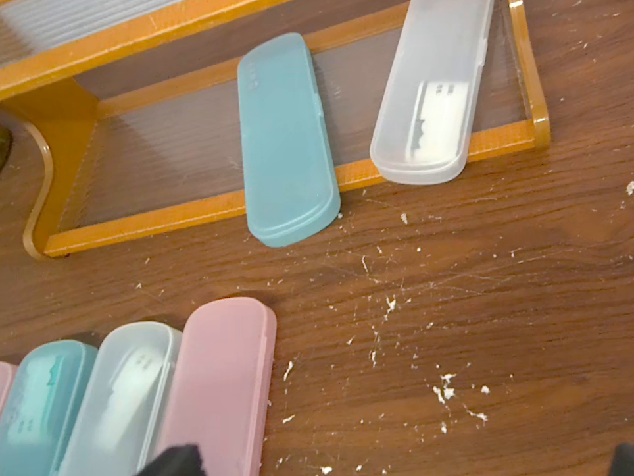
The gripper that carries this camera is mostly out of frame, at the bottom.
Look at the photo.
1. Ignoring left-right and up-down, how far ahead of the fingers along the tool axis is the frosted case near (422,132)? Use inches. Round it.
~11 inches
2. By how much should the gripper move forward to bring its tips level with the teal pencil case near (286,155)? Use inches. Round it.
~12 inches
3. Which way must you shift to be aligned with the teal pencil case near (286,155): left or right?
left
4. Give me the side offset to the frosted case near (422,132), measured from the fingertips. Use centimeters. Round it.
right 3 centimeters
